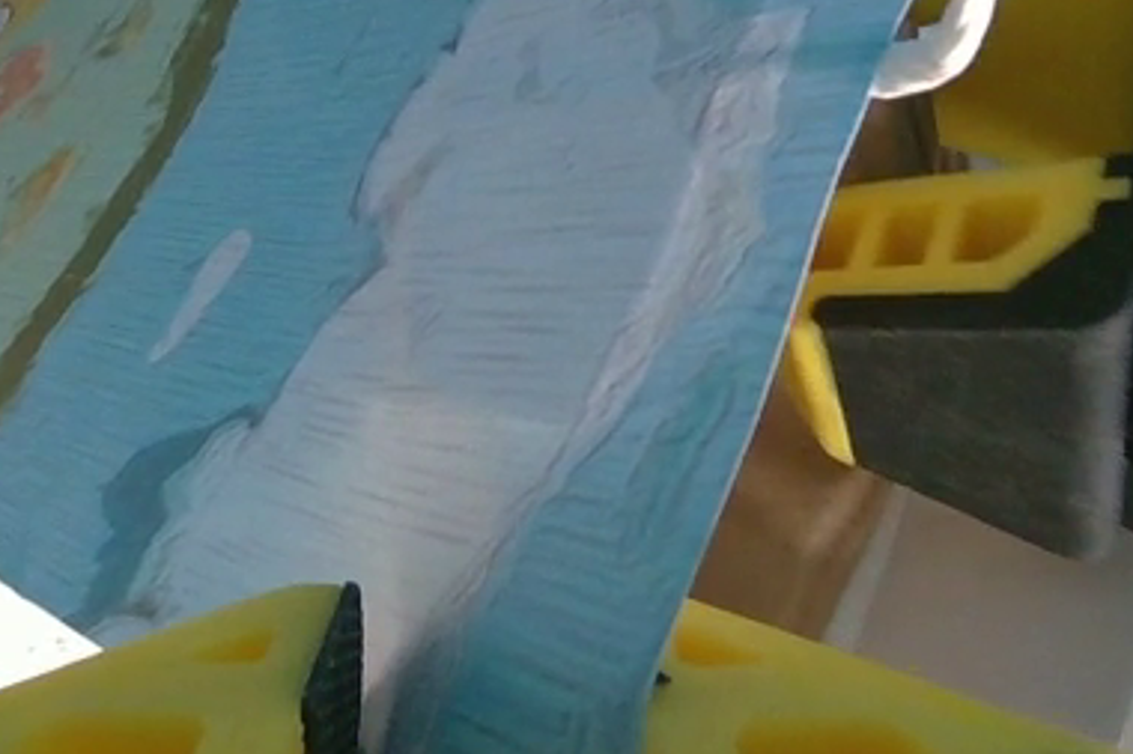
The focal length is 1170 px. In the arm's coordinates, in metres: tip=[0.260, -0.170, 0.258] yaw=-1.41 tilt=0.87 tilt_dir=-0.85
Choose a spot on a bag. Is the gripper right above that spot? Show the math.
Bag: at (487, 99)
Spot straight below the gripper: (171, 512)
Gap right in the image ≈ 0.020 m
Gap up in the image ≈ 0.044 m
Image right, in the arm's axes = (cos(yaw), sin(yaw)) = (cos(-1.41), sin(-1.41)) = (0.160, -0.987)
Image up, in the arm's axes = (-sin(yaw), cos(yaw)) = (0.987, 0.160)
Move = gap right · image right + gap up · image up = 0.020 · (0.160, -0.987) + 0.044 · (0.987, 0.160) = (0.047, -0.013) m
New position = tip + move = (0.260, -0.170) + (0.047, -0.013) = (0.307, -0.183) m
Distance to move = √(0.047² + (-0.013)²) = 0.049 m
Lined up (within 0.02 m)? 0.049 ≥ 0.02, so no
